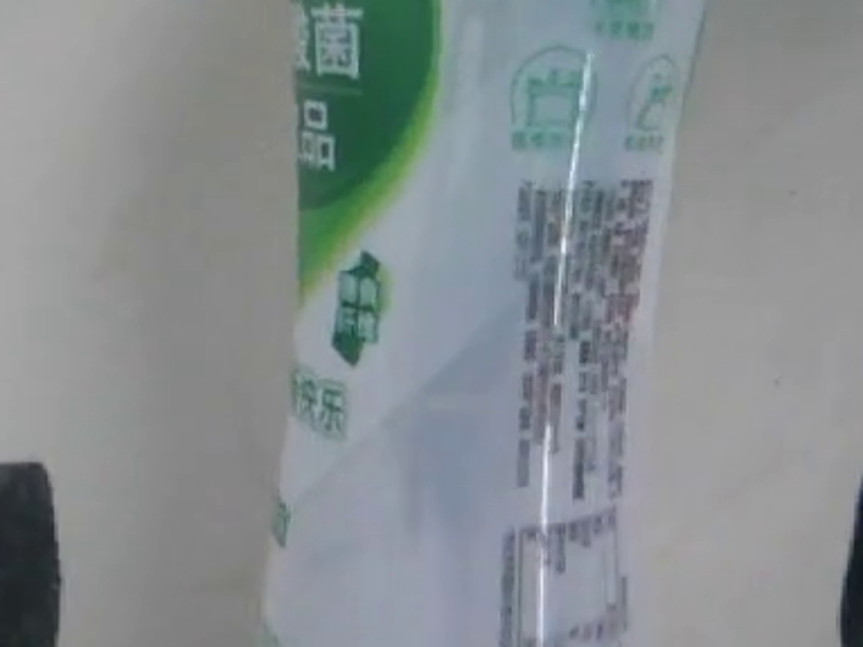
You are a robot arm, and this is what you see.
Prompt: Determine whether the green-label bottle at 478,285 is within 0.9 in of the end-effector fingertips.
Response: No.

